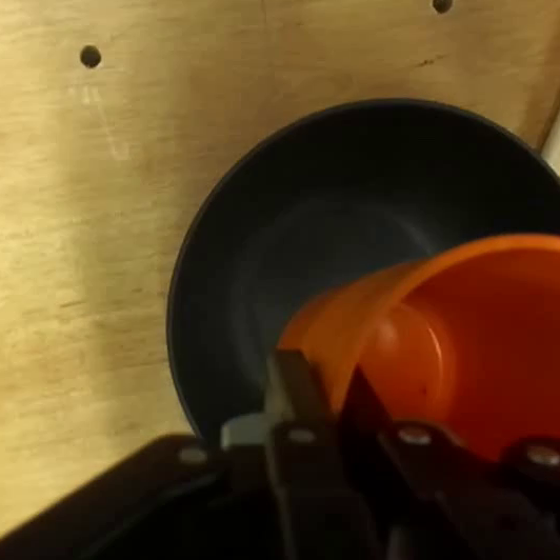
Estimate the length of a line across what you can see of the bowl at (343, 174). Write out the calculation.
Physical span ≈ 15.5 cm
Edges: (166, 328), (520, 140)
Apparent span = sqrt((520 - 166)^2 + (328 - 140)^2) = 401 px
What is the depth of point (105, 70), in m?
0.358
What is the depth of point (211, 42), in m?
0.356
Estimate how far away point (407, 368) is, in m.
0.234
